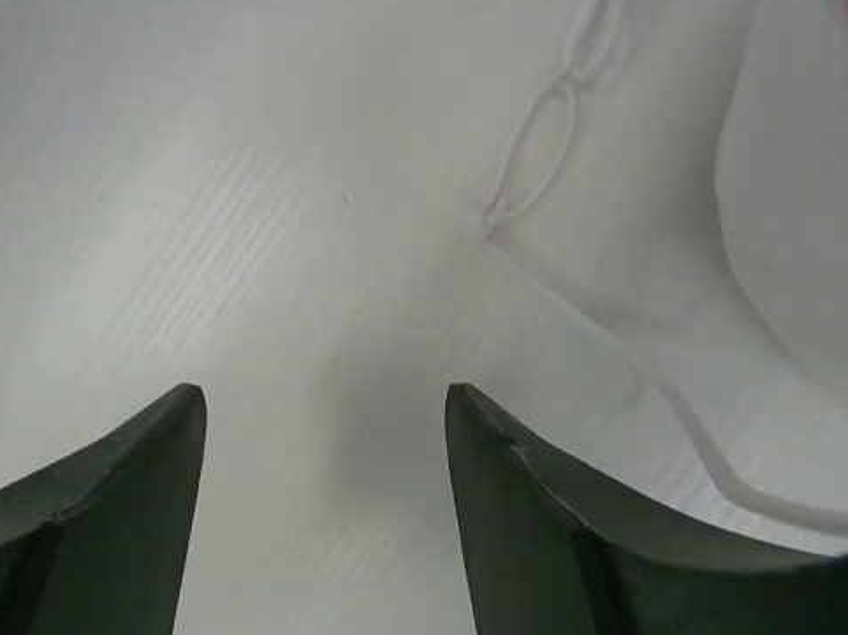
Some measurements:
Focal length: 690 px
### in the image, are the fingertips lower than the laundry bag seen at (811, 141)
yes

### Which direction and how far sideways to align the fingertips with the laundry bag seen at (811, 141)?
right 13.1 cm

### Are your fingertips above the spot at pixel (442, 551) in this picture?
yes

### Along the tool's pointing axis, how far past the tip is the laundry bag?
7.2 cm

